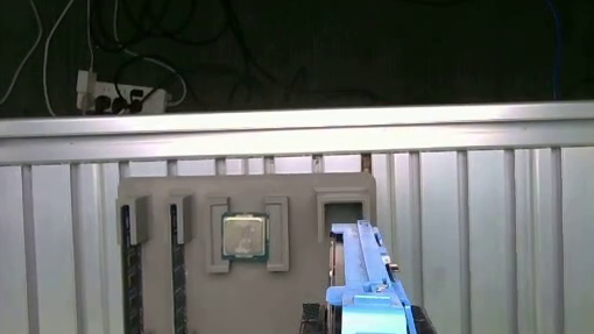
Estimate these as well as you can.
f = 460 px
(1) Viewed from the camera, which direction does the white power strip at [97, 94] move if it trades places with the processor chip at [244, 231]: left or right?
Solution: right
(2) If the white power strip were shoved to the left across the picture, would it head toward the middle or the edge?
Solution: the edge
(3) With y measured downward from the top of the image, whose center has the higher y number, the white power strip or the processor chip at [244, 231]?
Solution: the processor chip
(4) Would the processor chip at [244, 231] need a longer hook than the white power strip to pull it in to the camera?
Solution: no
